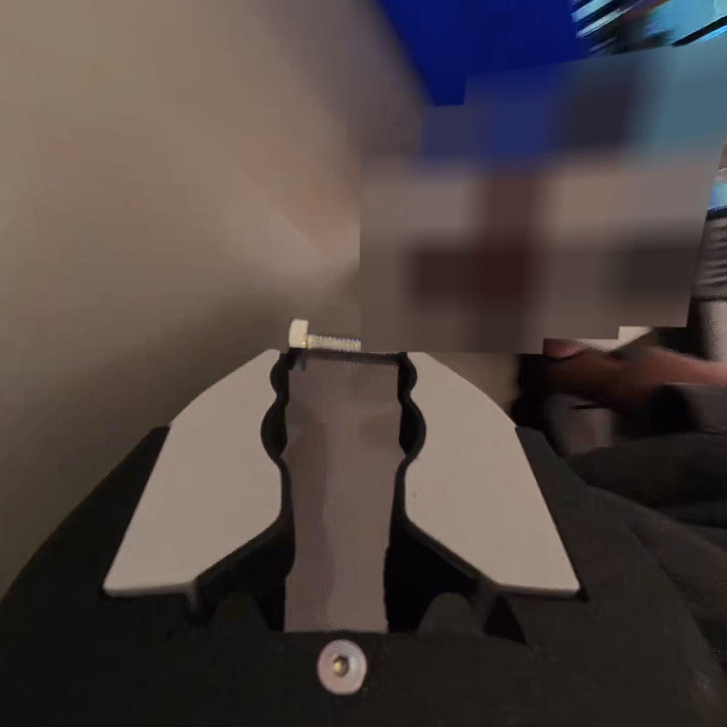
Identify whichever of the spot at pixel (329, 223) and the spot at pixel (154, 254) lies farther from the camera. Of the spot at pixel (329, 223) and the spot at pixel (154, 254), the camera is farther from the spot at pixel (329, 223).
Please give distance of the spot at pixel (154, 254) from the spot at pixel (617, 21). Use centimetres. The segment joining the spot at pixel (154, 254) and the spot at pixel (617, 21) has a length of 586.1 cm.
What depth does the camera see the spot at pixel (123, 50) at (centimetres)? Seen from the camera, the spot at pixel (123, 50) lies at a depth of 13.9 cm.
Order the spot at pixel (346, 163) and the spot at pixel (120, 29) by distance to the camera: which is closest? For the spot at pixel (346, 163) versus the spot at pixel (120, 29), closer to the camera is the spot at pixel (120, 29).
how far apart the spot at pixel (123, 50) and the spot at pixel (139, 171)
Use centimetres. The distance from the spot at pixel (123, 50) to the spot at pixel (139, 171) is 4.2 cm.
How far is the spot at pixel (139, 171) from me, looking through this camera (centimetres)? Measured from the camera, the spot at pixel (139, 171) is 13.6 cm away.
